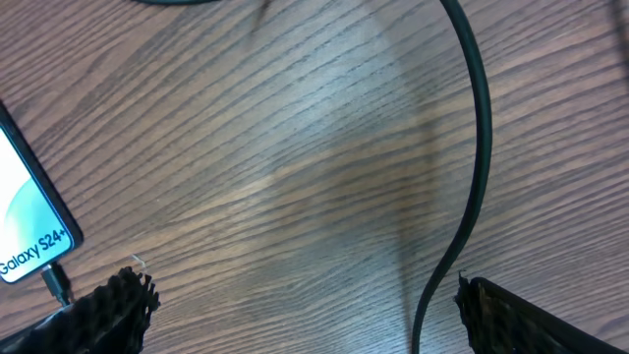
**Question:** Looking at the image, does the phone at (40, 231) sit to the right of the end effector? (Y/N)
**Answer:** N

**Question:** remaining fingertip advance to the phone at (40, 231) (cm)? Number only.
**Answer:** 11.7

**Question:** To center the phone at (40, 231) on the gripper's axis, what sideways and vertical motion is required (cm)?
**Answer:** left 19.6 and down 6.0

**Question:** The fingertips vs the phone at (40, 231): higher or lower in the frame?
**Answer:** lower

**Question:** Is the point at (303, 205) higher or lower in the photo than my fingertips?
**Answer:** higher

